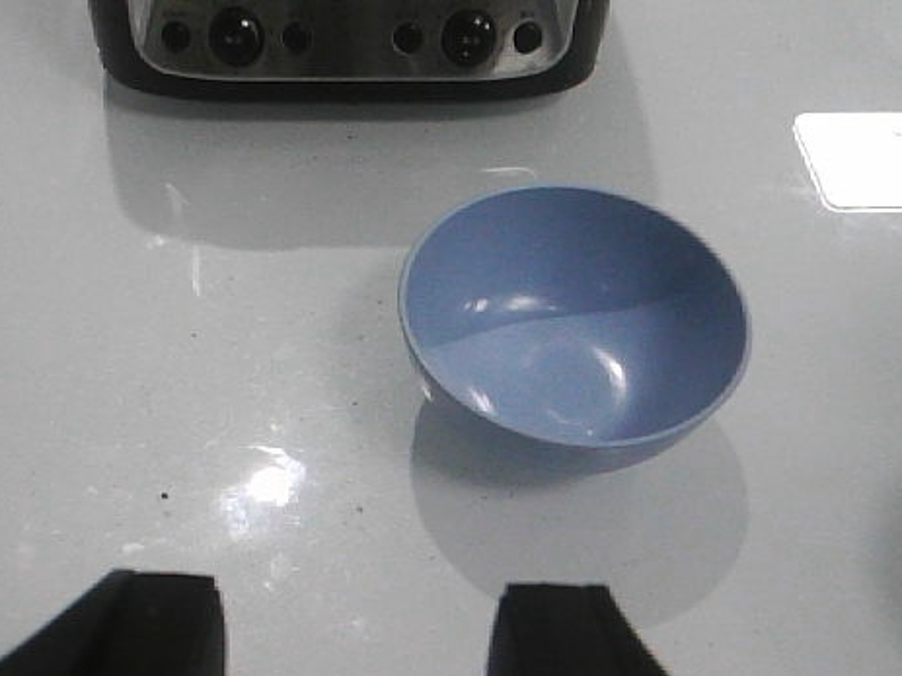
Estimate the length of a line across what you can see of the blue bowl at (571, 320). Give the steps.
Physical size ≈ 13.2 cm
Opposite edges: (414, 249), (734, 387)
Apparent size = sqrt((734 - 414)^2 + (387 - 249)^2) = 348 px
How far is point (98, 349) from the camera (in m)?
0.42
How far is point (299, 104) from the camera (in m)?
0.52
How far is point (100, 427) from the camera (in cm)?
39.4
